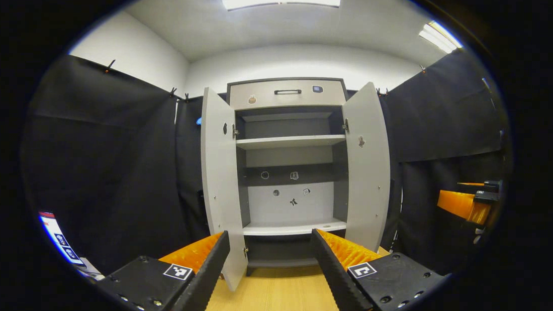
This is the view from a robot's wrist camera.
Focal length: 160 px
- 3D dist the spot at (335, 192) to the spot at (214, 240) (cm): 78.5
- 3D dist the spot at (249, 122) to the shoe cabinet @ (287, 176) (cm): 38.7
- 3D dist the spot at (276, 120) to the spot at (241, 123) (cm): 20.4
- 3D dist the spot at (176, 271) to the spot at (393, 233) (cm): 145.9
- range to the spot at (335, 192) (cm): 80.0
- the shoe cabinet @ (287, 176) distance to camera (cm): 82.9
